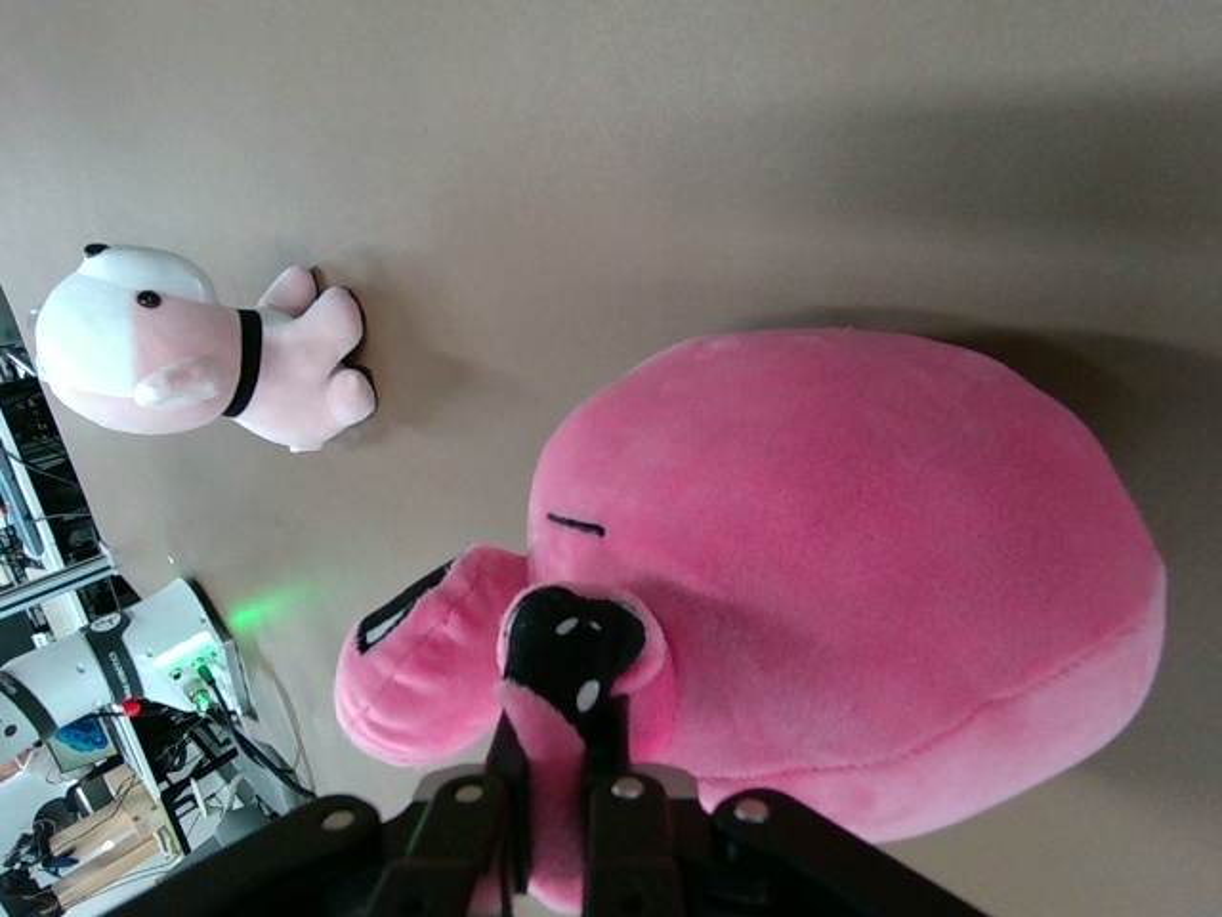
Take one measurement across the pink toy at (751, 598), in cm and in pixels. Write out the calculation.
Real size ≈ 19.2 cm
Edge pixels: (337, 690), (1137, 514)
Apparent size = √((1137 − 337)² + (690 − 514)²) = 819 px
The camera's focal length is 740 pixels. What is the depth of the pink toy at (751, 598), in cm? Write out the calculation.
Distance = focal length × real size / apparent size = 740 × 19.2 / 819 = 17.3 cm
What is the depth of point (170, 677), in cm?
104.1
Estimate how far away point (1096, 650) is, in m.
0.160
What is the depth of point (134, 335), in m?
0.407
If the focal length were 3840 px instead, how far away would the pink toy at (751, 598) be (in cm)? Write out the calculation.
Distance = focal length × real size / apparent size = 3840 × 19.2 / 819 = 90.0 cm
